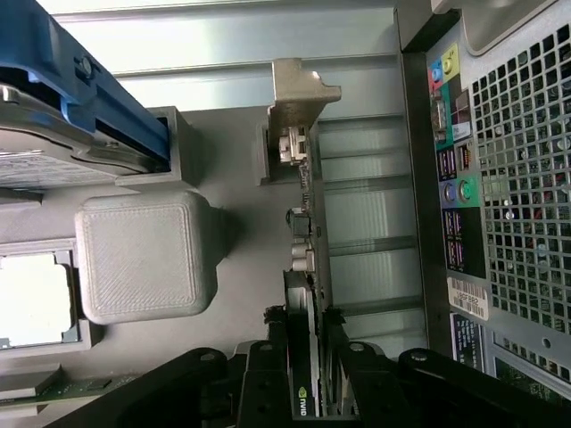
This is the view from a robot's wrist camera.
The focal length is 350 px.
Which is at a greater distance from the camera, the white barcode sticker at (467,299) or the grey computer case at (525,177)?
the white barcode sticker
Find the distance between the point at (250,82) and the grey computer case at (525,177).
6 inches
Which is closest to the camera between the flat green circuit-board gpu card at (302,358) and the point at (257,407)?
the point at (257,407)
